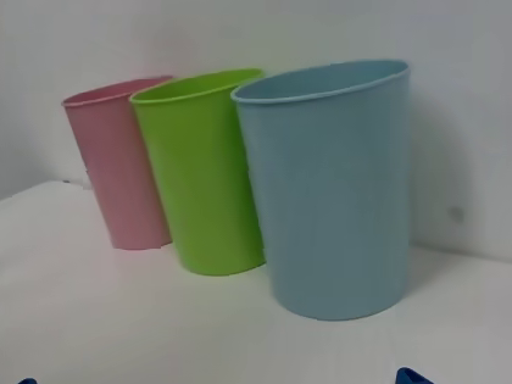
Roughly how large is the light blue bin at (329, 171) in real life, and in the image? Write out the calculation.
True size: about 26.6 cm
Edges: (317, 67), (367, 315)
Apparent size = sqrt((367 - 317)^2 + (315 - 67)^2) = 253 px
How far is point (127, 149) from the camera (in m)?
0.64
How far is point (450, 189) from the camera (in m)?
0.52
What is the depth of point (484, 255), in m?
0.52
